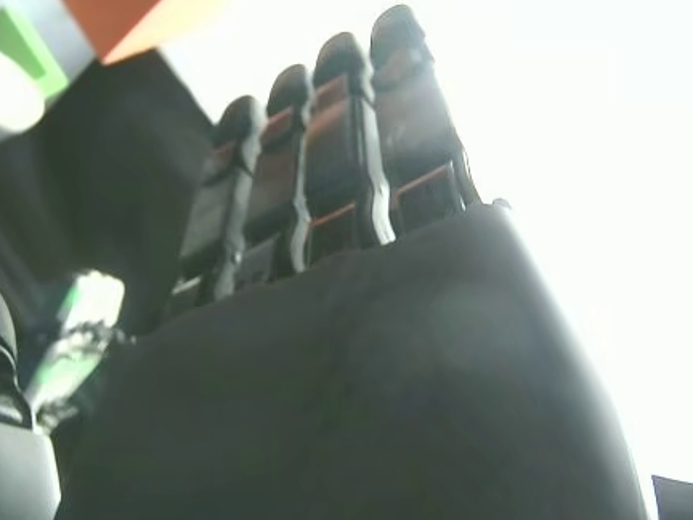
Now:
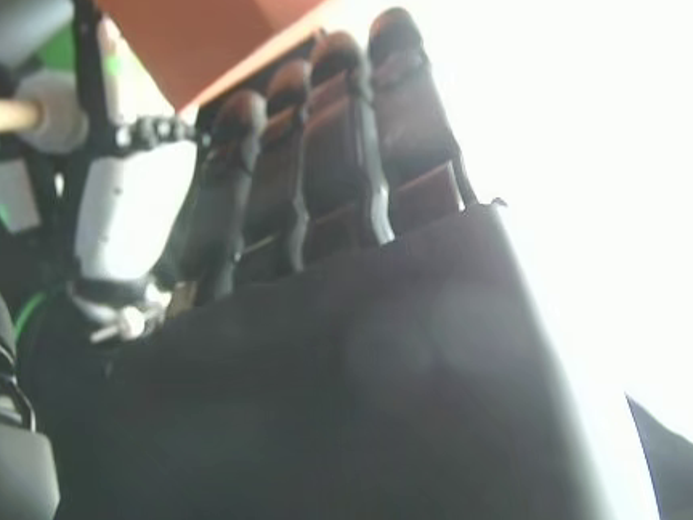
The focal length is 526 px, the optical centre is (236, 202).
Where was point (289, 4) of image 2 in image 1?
out of view
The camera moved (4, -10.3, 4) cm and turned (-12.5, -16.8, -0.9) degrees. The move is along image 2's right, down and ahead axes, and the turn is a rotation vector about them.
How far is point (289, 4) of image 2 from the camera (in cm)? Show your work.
In image 1: out of view, so can't triangulate
Depth by eye ≈ 15.7 cm
